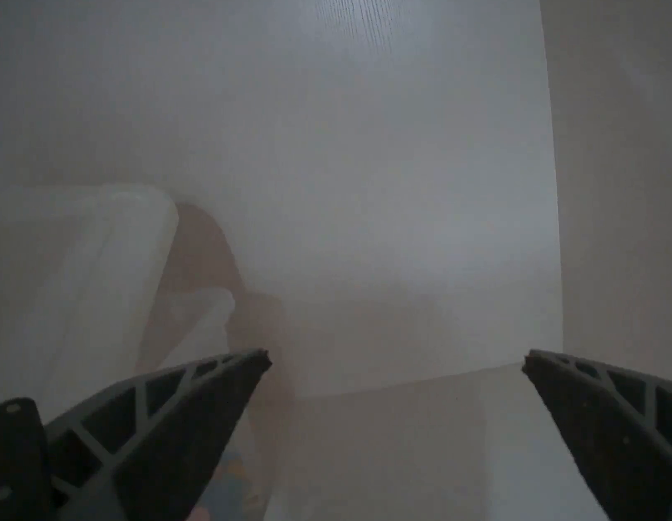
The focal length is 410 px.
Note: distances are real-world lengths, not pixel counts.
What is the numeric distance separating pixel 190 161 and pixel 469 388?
1.475 ft

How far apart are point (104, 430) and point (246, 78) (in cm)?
43.8

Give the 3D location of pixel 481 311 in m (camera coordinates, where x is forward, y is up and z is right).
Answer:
(0.510, -0.068, 0.187)

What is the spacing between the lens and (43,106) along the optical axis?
0.479 meters

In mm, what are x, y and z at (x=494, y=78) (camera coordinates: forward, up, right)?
(409, 201, 170)

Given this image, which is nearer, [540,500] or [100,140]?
[540,500]

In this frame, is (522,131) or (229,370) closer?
(229,370)

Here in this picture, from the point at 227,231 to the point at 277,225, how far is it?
63 millimetres

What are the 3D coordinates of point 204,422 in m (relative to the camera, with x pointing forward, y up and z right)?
(0.089, -0.035, -0.029)

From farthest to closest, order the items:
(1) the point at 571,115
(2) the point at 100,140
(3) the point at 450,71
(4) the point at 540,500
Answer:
(2) the point at 100,140 > (3) the point at 450,71 > (1) the point at 571,115 > (4) the point at 540,500

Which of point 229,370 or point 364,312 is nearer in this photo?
point 229,370

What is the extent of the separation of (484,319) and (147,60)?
0.515m

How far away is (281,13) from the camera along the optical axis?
41.4cm

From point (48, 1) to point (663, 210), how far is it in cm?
67.7

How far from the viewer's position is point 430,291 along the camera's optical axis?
0.508 metres

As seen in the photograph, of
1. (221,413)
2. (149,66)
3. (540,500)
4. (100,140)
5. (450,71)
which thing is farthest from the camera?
(100,140)

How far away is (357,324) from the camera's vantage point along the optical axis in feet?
1.758

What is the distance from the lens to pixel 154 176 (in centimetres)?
49.6

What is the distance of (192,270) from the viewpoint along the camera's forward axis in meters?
0.535

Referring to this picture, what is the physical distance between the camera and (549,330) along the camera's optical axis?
50.9 centimetres

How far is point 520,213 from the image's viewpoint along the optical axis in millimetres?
460

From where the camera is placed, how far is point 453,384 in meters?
0.531

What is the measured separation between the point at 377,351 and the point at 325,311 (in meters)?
0.091
